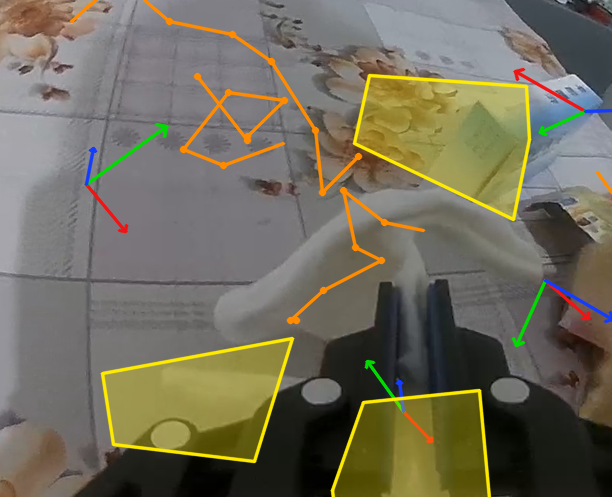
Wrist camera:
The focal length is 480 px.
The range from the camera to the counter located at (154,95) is twenty-six centimetres.
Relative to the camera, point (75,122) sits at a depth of twenty-three centimetres.
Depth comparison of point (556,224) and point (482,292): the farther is point (556,224).
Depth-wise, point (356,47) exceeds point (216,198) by twelve centimetres.
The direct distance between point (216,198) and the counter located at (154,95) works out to eight centimetres.
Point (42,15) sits twenty-seven centimetres from the camera.
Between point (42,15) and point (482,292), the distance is thirty-three centimetres.
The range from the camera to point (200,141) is twenty-five centimetres.
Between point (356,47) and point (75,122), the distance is twenty-two centimetres.
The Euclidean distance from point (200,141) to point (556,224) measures twenty-two centimetres.
